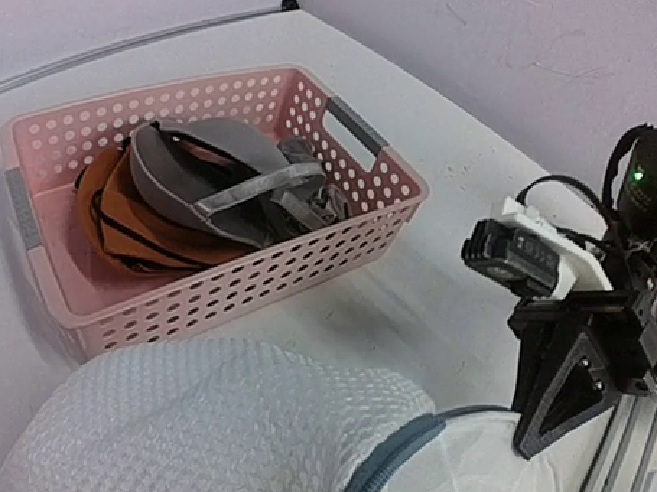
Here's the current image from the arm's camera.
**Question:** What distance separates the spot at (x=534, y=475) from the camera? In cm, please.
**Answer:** 25.2

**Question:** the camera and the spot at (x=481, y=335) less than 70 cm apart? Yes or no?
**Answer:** Yes.

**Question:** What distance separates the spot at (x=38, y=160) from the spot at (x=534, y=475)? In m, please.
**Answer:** 0.435

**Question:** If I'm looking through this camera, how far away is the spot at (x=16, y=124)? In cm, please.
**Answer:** 32.6

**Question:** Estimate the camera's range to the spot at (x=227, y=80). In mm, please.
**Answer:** 436

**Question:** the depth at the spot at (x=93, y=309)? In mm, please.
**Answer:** 331

